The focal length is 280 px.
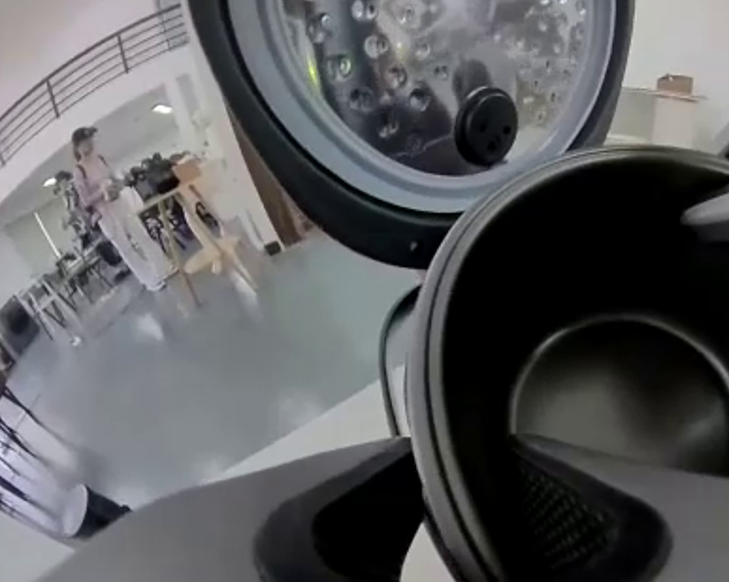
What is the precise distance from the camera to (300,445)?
338mm

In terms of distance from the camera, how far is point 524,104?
0.14 metres

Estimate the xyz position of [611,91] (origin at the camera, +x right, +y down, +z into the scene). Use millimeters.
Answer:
(170, -157, 131)

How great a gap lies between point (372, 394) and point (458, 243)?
0.956ft

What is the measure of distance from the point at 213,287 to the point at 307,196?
91.64 inches

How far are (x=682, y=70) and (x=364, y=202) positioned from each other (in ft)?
8.64

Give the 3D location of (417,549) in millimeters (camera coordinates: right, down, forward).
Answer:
(30, 235, 204)

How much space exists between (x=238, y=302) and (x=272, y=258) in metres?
0.42

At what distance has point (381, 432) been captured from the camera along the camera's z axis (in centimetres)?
30.7

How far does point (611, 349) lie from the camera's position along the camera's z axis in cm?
12.3

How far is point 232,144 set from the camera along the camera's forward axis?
175.6cm

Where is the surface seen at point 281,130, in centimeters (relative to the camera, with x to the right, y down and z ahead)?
(-3.5, -6.1, 10.6)

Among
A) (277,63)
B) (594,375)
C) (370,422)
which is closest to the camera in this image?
(277,63)

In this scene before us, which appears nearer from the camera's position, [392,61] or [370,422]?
[392,61]

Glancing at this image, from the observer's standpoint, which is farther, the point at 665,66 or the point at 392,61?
the point at 665,66

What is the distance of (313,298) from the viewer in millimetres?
1659

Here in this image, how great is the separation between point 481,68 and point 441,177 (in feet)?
0.21

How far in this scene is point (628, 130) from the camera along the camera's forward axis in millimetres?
1376

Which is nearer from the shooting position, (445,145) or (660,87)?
(445,145)

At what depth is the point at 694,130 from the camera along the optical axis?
32.25 inches

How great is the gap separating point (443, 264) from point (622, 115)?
104.58 inches

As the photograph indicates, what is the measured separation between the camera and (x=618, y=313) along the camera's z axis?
125mm

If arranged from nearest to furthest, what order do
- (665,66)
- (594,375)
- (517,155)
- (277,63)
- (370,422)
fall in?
(277,63), (594,375), (517,155), (370,422), (665,66)
